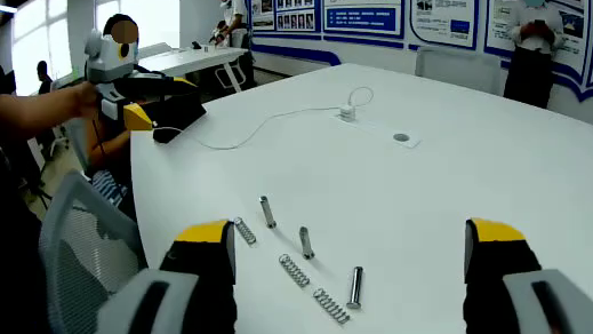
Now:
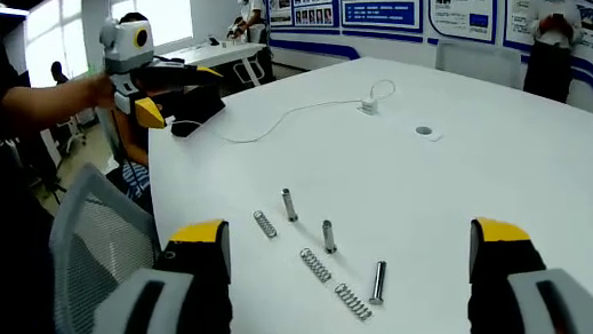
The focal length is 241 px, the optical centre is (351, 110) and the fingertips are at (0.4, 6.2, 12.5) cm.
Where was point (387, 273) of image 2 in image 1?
[364, 278]
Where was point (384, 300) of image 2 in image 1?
[362, 304]
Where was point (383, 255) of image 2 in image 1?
[360, 261]
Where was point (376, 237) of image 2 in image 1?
[353, 243]
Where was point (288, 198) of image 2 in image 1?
[266, 205]
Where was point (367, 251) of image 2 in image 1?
[344, 257]
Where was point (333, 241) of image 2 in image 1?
[310, 248]
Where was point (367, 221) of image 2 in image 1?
[344, 227]
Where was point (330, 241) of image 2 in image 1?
[308, 248]
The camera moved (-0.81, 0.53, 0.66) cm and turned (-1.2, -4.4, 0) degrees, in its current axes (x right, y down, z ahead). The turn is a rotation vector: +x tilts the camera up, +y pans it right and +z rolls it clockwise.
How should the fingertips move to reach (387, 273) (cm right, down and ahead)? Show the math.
In image 1: (364, 278)
Lens distortion: too large to triangulate
Depth: about 24.7 cm
Right of the camera: about 4.4 cm
Down from the camera: about 20.1 cm
Offset = (right, down, depth) - fingertips = (4.4, 20.1, 24.7) - (0.4, 6.2, 12.5) = (4.0, 13.9, 12.2) cm
Would closing now pinch that exact spot? no
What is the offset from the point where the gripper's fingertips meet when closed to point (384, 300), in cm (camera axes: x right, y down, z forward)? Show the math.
In image 1: (362, 304)
Lens distortion: too large to triangulate
Depth: about 21.1 cm
Right of the camera: about 3.8 cm
Down from the camera: about 21.7 cm
Offset = (right, down, depth) - fingertips = (3.8, 21.7, 21.1) - (0.4, 6.2, 12.5) = (3.4, 15.5, 8.6) cm
Would closing now pinch that exact spot? no
